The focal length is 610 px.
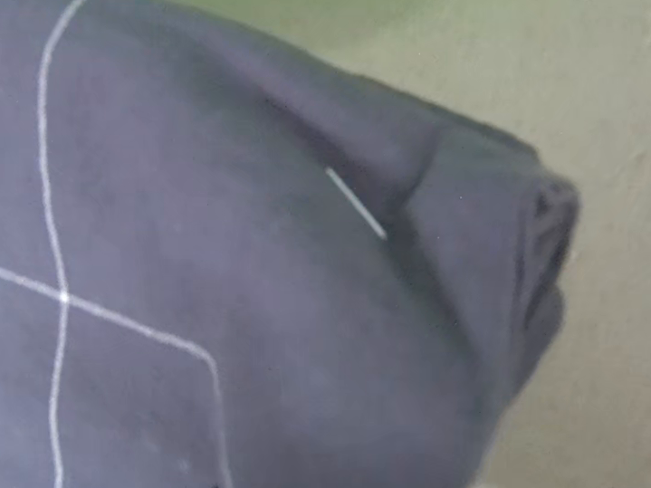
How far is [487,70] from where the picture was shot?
5.85 inches

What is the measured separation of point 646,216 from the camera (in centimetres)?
14.1

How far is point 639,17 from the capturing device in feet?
0.459

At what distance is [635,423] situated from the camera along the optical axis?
0.143 metres

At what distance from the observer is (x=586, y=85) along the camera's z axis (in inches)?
5.64

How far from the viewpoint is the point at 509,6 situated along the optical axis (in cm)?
14.7

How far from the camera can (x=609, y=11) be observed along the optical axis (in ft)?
0.463

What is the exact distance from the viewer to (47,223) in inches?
4.53

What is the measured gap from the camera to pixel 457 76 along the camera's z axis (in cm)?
15.0
